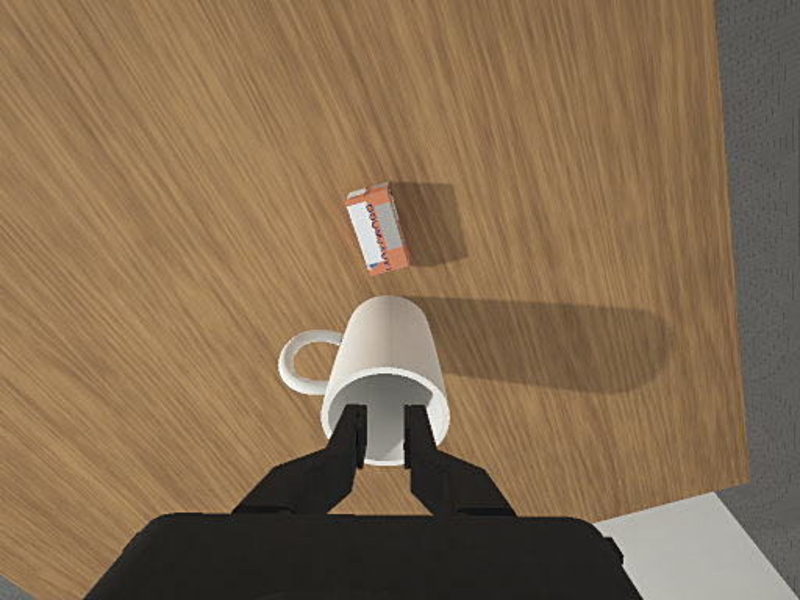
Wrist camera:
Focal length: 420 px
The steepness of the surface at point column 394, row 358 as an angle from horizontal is 89°.
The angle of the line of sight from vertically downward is 27°.
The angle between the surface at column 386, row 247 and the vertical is 90°.
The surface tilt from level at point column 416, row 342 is 87°.
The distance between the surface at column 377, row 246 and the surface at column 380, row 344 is 7.6 centimeters.
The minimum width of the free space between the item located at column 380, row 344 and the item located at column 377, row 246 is 2.9 centimeters.
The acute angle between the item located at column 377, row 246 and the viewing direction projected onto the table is 15°.
